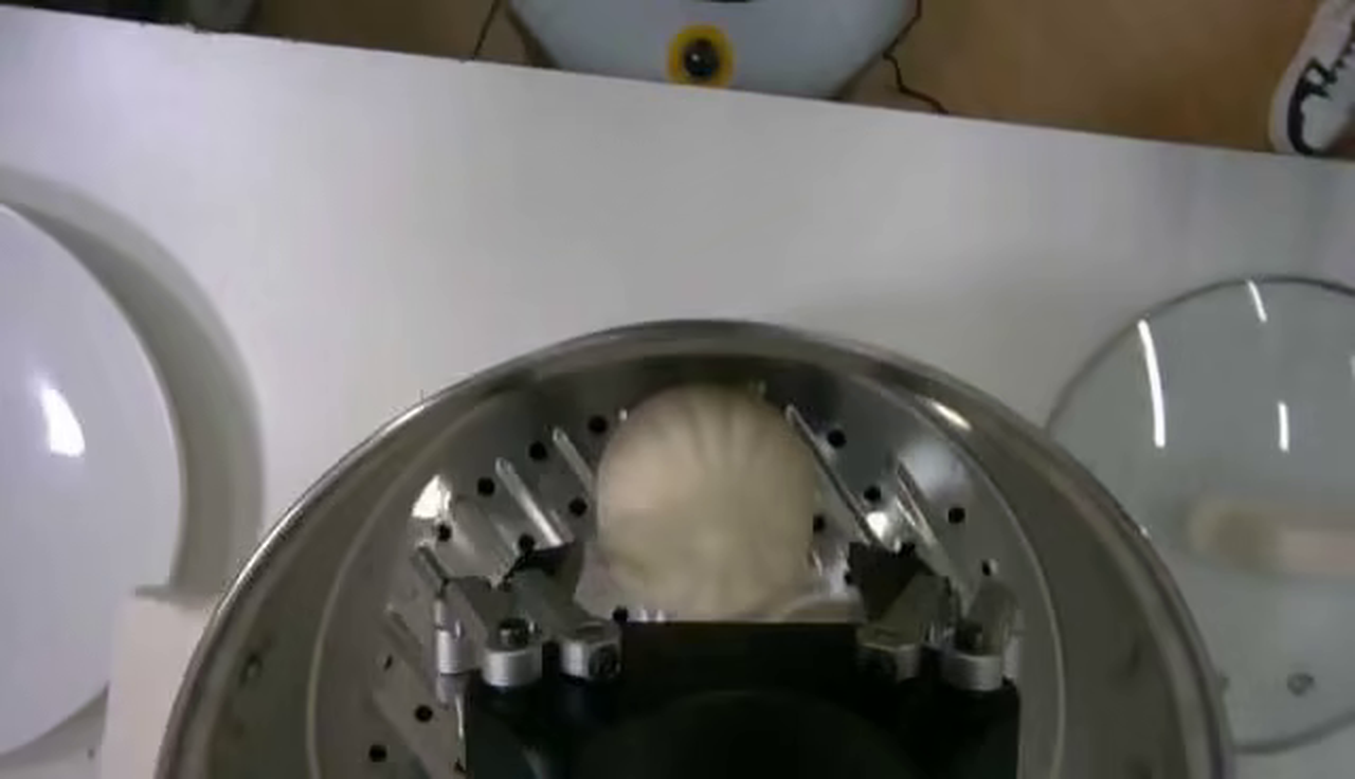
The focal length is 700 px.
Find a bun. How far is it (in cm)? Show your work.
Location: (706, 498)
Opposite edges: (595, 502), (818, 502)
Size in pixels = 818 - 595 = 223 px
Real size: about 7.7 cm
Distance from the camera = focal length * real size / size in pixels = 700 * 7.7 / 223 = 24.2 cm
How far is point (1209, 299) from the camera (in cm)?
41.5
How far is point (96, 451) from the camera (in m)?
0.375
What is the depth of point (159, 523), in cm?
36.8
